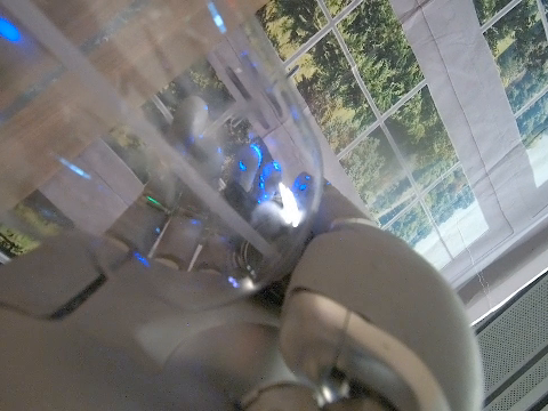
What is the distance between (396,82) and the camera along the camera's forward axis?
0.55 m

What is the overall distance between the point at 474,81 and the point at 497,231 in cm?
34.9

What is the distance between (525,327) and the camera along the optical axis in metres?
1.23

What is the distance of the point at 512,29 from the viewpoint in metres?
0.59

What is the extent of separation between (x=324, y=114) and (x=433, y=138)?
259 millimetres

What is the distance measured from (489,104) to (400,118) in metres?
0.21

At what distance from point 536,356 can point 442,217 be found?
3.204ft

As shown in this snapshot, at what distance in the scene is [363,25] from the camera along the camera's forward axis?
51.0cm

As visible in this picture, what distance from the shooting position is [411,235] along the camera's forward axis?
2.116 feet

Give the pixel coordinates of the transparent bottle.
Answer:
(222,171)

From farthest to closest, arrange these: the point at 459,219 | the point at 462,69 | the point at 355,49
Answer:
the point at 459,219 → the point at 462,69 → the point at 355,49

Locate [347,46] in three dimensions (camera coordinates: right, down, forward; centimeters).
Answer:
(13.5, -27.6, 50.8)

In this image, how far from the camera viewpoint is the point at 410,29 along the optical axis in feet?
1.76

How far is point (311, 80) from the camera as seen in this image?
1.646ft

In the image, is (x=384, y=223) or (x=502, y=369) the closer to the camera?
(x=384, y=223)

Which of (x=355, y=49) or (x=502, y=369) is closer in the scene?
(x=355, y=49)

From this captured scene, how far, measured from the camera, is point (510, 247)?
727 millimetres

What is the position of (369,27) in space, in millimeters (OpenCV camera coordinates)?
(176, -308, 514)
